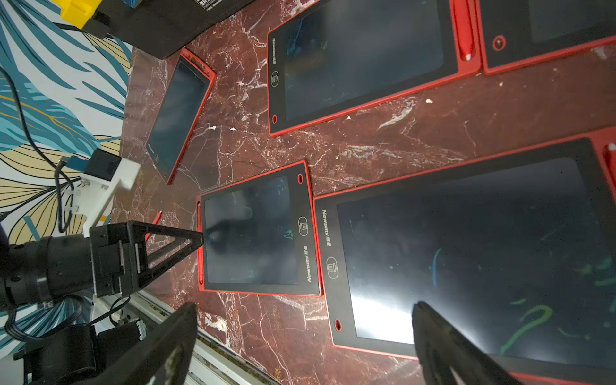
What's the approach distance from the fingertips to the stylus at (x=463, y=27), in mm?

158 millimeters

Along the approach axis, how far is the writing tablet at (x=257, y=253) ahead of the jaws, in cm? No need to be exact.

16 centimeters

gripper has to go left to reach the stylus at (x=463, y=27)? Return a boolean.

false

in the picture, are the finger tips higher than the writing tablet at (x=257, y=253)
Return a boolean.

false

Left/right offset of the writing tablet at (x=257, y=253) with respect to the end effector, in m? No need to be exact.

left 0.06 meters

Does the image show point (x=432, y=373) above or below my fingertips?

below

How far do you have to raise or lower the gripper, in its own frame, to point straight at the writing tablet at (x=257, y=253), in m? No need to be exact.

down 0.11 meters

